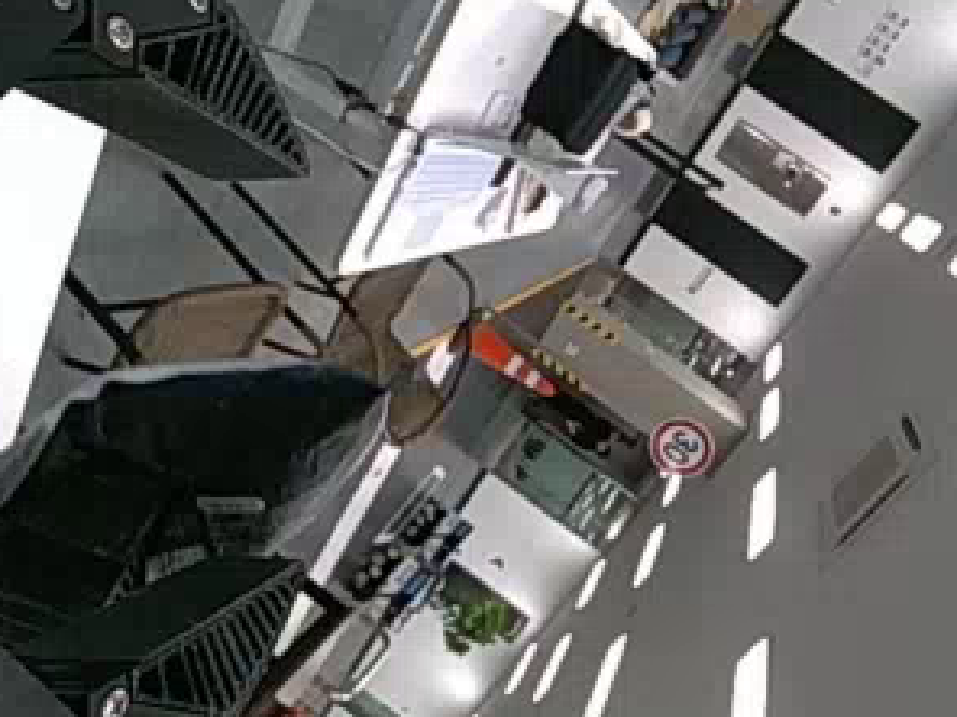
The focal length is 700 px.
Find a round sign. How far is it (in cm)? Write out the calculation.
Position in the image: (680, 444)
Opposite edges: (651, 447), (712, 447)
Span in the image = 712 - 651 = 61 px
True span ≈ 45.7 cm
Depth = focal length * true span / span in the image = 700 * 45.7 / 61 = 524.4 cm
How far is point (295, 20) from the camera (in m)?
1.136
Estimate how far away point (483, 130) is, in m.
1.274
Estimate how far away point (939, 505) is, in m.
3.221
